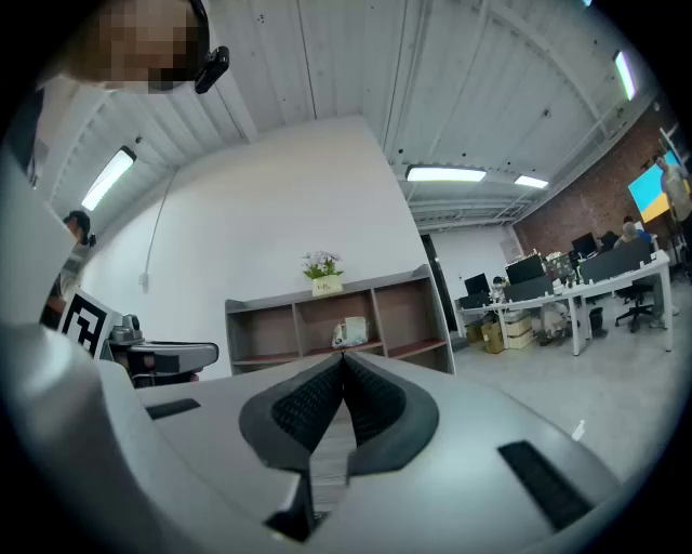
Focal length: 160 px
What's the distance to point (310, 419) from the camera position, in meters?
Along the camera's viewing axis, point (310, 419) is 0.070 meters out.

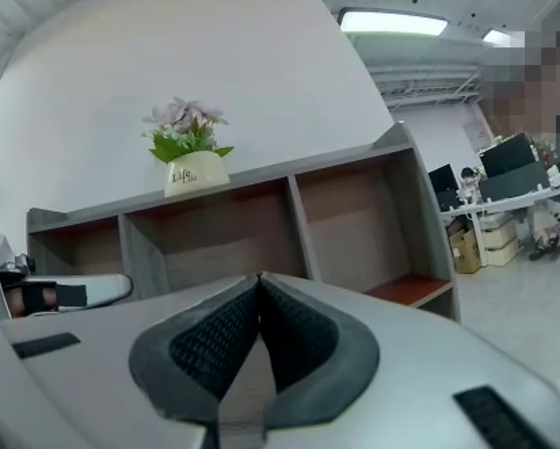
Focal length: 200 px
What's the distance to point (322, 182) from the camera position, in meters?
Along the camera's viewing axis, point (322, 182) is 0.455 meters out.

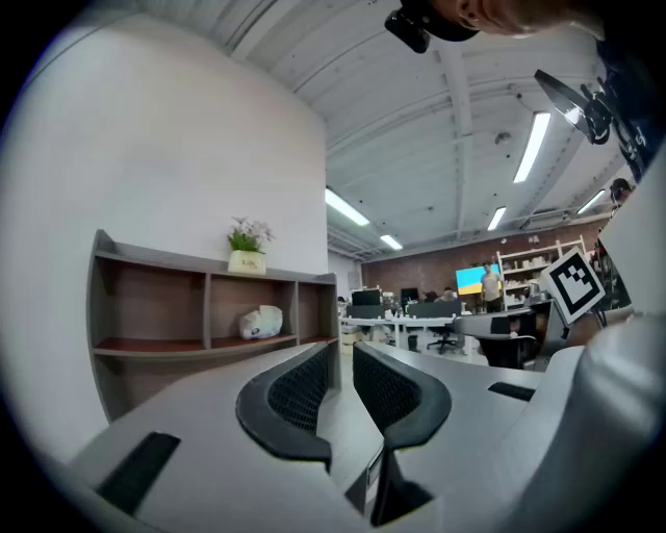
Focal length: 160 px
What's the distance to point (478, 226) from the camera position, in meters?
Along the camera's viewing axis, point (478, 226) is 3.358 meters out.

